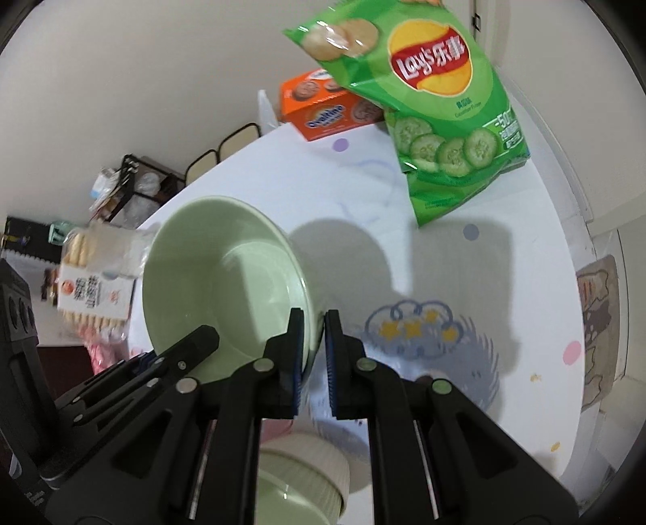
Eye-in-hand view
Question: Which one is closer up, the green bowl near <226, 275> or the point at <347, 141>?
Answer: green bowl near <226, 275>

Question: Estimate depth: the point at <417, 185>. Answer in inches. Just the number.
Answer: 6.5

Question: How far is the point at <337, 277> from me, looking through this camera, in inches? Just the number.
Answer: 8.6

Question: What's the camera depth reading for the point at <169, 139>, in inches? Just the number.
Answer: 31.8

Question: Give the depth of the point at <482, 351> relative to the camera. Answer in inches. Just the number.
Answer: 6.2

